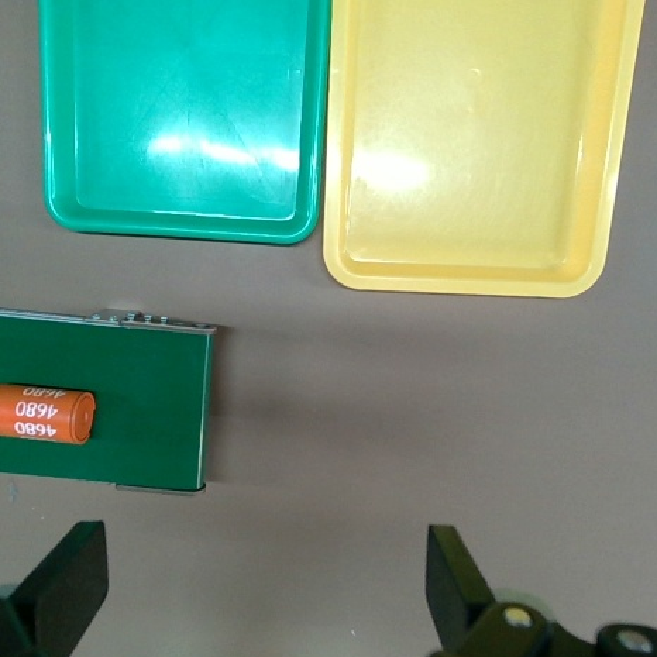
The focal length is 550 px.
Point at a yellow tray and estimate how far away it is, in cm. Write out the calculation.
Pixel: (478, 112)
Edges: (327, 138), (620, 149)
Size in pixels = sqrt((620 - 327)^2 + (149 - 138)^2) = 293 px
True size: about 26.5 cm
Distance = focal length * true size / size in pixels = 550 * 26.5 / 293 = 49.7 cm
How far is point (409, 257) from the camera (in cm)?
53.3
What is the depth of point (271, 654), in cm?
62.4
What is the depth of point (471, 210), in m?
0.523
